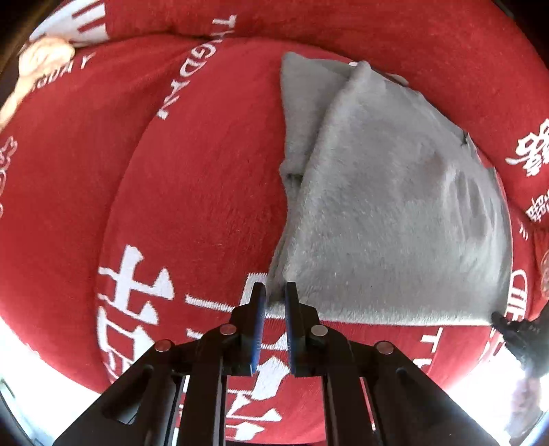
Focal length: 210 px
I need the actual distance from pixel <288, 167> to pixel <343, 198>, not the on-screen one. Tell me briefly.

The distance separating pixel <288, 167> and pixel <343, 198> is roughly 4.4 centimetres.

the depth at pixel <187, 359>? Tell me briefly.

Pixel <187, 359> is at a depth of 6.4 centimetres.

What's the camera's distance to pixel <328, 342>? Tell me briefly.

In camera coordinates, pixel <328, 342> has a depth of 6.8 centimetres.

